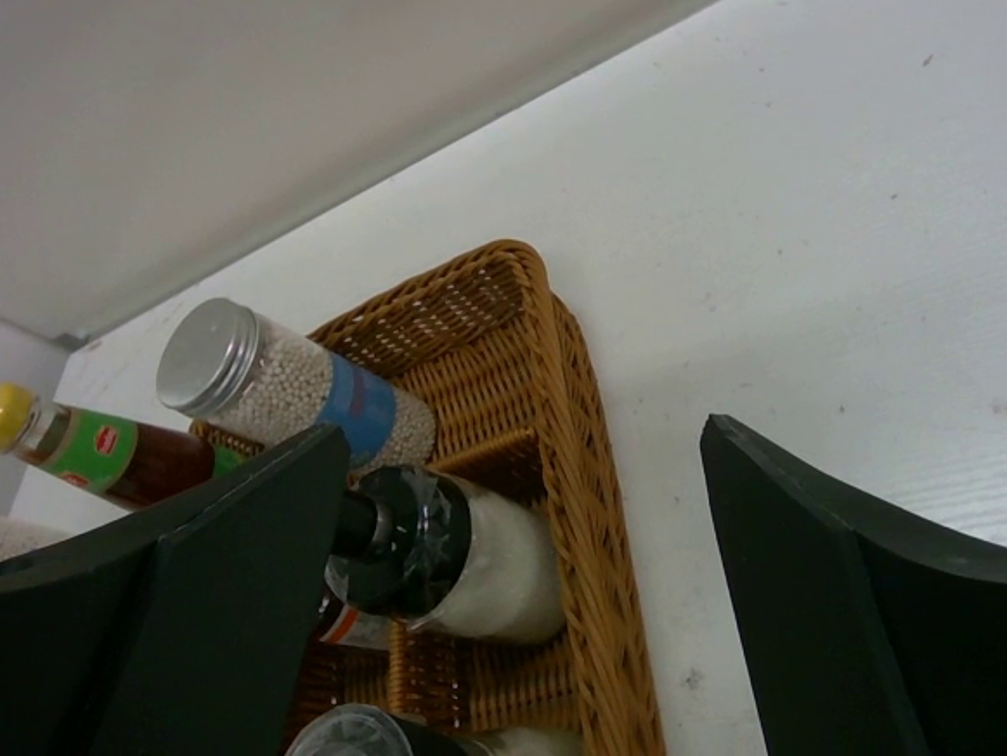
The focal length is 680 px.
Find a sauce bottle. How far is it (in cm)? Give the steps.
Location: (129, 462)
Edge pixels: (96, 492), (117, 417)
Size in the image = sqrt((117 - 96)**2 + (492 - 417)**2) = 78 px
Real size ~ 4.0 cm
Depth = focal length * real size / size in the image = 680 * 4.0 / 78 = 34.9 cm
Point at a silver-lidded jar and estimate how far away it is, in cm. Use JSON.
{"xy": [240, 373], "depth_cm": 31.1}
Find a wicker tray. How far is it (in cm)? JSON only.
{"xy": [475, 335], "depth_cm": 43.5}
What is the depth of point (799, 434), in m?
0.315
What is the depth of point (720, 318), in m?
0.365
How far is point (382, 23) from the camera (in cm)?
51.5
